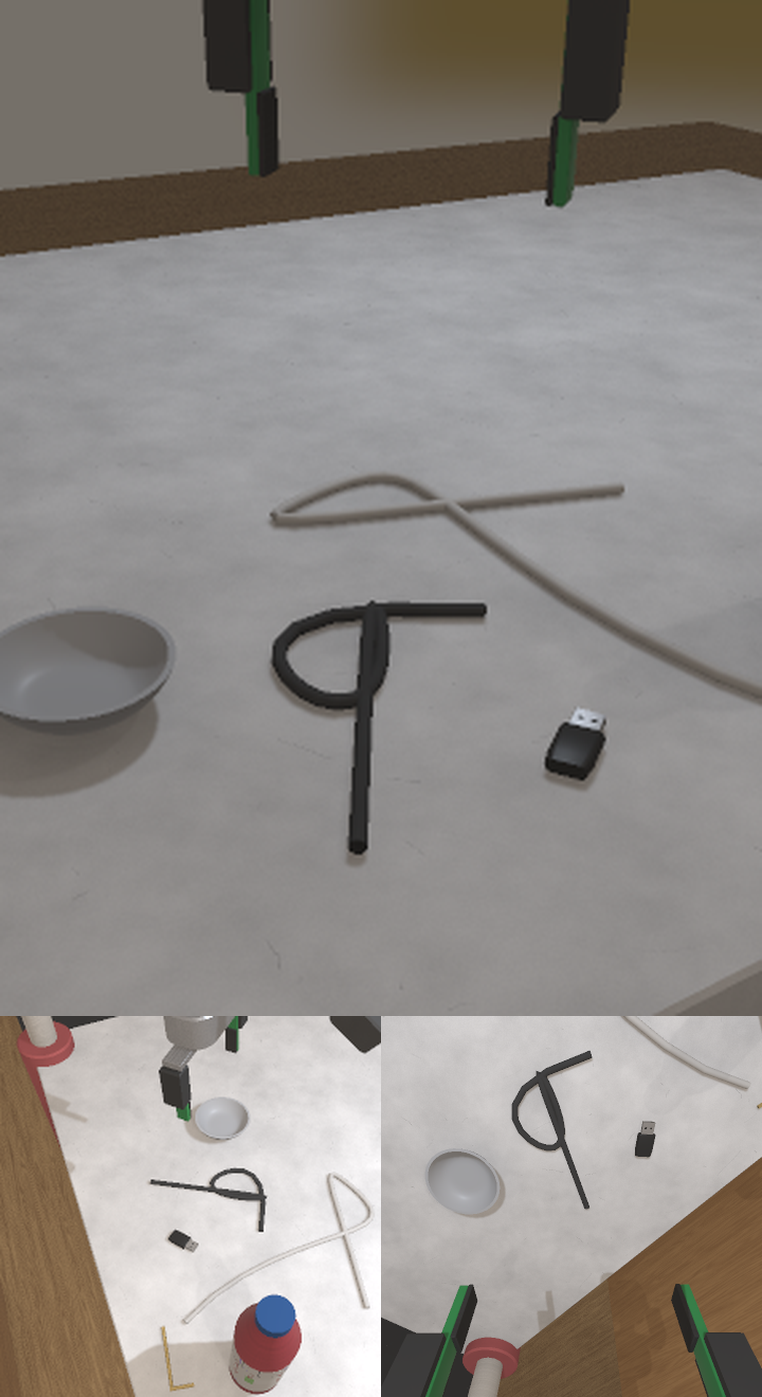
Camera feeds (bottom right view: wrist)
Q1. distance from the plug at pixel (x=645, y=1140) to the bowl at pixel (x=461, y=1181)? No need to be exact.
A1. ~20 centimetres

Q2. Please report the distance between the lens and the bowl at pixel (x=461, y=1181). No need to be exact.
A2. ~34 centimetres

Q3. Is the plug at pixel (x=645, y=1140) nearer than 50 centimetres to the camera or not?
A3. Yes

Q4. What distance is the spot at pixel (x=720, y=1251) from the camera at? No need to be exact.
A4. ~73 centimetres

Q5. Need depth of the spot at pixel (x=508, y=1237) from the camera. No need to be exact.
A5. ~38 centimetres

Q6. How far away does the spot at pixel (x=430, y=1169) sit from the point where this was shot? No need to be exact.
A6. ~31 centimetres

